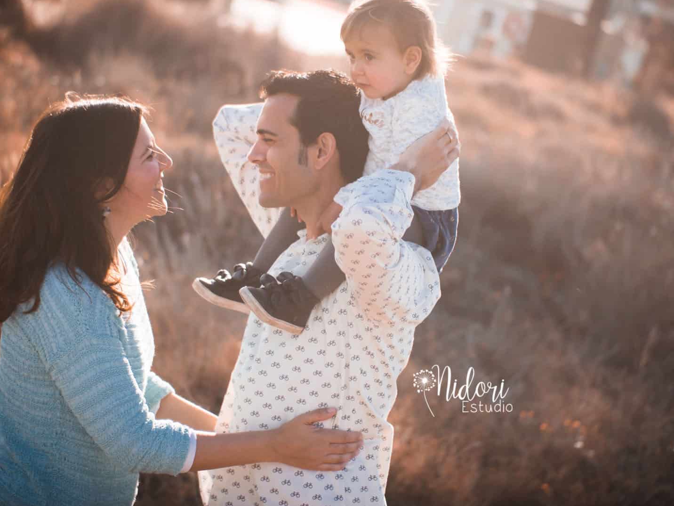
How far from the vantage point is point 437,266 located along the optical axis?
7.80 ft

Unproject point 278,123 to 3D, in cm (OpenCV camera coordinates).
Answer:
(-18, -39, 224)

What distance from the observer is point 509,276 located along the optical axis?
6663 millimetres

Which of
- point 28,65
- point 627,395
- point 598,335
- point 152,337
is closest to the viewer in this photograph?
point 152,337

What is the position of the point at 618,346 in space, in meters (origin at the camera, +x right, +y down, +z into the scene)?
(2.10, 0.70, 5.60)

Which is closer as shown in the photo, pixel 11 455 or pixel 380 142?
pixel 11 455

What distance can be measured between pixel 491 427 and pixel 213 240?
100 inches

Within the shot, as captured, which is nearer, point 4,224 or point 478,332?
point 4,224

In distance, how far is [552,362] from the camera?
5169mm

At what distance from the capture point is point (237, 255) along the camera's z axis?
575 cm

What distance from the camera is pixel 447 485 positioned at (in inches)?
144

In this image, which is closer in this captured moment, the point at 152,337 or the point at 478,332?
the point at 152,337

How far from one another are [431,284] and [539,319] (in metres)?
4.24

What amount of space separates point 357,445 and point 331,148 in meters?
0.89

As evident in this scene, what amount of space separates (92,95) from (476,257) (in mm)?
5097

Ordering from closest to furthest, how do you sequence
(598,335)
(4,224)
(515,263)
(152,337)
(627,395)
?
(4,224) < (152,337) < (627,395) < (598,335) < (515,263)

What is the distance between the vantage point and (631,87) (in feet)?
62.7

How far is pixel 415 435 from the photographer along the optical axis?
3.93 metres

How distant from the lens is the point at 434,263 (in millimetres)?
2309

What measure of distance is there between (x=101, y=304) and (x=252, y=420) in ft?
1.77

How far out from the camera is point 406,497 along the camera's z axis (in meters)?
3.65

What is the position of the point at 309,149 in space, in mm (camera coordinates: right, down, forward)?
(-84, -316, 2258)

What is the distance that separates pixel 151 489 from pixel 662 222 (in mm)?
5802
